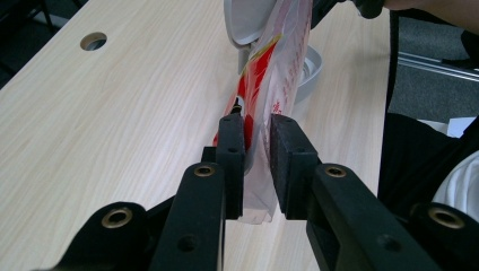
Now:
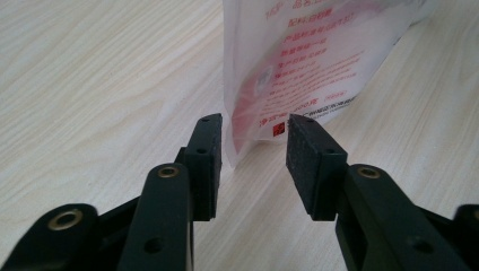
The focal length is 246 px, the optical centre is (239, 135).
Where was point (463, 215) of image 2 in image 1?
on the gripper
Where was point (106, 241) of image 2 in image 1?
on the gripper
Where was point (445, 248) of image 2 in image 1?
on the gripper
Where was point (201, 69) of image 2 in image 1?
hidden
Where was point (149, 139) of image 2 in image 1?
hidden
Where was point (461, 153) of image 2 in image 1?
hidden
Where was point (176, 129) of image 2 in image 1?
hidden
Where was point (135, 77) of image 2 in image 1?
hidden
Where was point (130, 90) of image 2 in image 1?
hidden
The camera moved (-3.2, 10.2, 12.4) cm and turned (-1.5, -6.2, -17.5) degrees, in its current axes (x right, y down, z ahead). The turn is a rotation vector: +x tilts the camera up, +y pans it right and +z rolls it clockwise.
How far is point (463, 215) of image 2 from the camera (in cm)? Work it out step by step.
Same point in image 1: it moves with the camera, so can't triangulate
Depth by eye: about 6.0 cm
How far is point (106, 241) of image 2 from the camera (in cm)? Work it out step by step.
Same point in image 1: it moves with the camera, so can't triangulate
Depth by eye: about 6.4 cm
